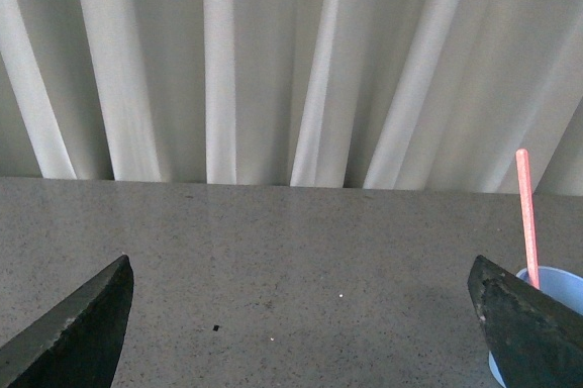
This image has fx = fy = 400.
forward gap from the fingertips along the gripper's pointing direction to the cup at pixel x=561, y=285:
7.0 in
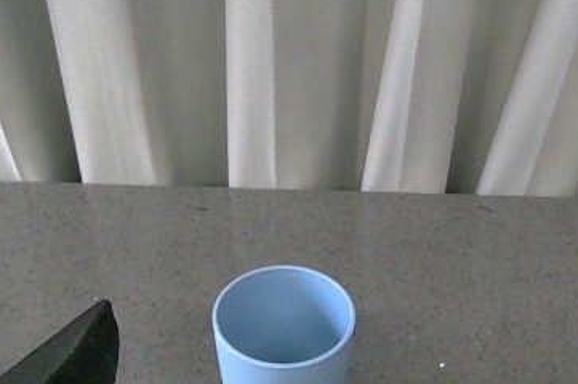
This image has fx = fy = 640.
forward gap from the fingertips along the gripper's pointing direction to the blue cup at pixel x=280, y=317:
8.9 in
